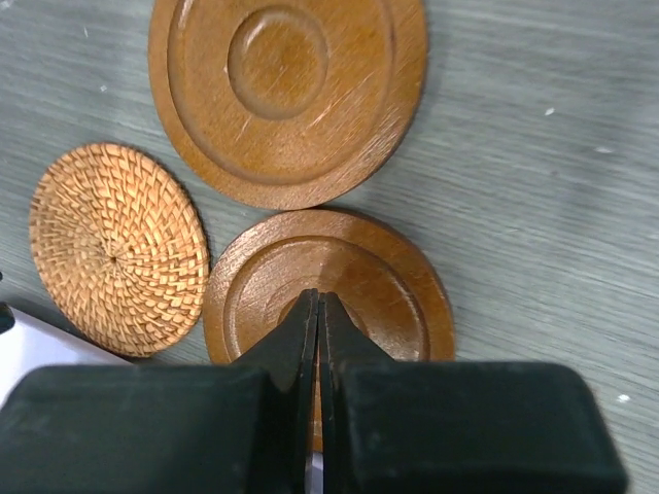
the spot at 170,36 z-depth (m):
0.157
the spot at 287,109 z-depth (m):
0.152
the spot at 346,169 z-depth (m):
0.149
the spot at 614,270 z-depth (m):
0.139
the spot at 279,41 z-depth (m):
0.148
